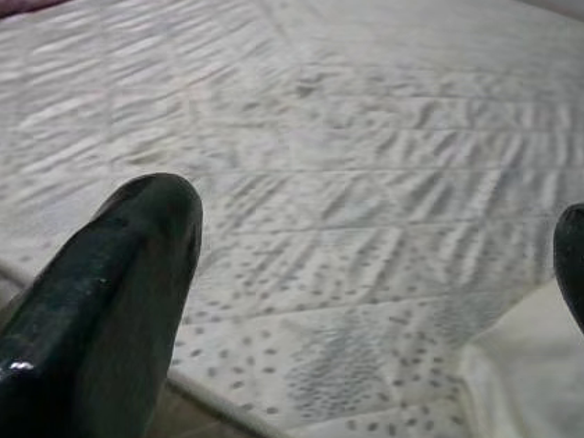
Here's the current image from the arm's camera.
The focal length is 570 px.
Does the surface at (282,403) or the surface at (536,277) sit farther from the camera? surface at (536,277)
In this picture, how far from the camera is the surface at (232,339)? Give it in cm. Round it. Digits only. 46
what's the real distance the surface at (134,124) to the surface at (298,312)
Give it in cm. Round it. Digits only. 33
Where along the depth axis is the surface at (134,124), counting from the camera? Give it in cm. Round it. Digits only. 68
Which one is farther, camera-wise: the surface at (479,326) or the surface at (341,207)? surface at (341,207)
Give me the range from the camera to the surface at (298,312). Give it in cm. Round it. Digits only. 49
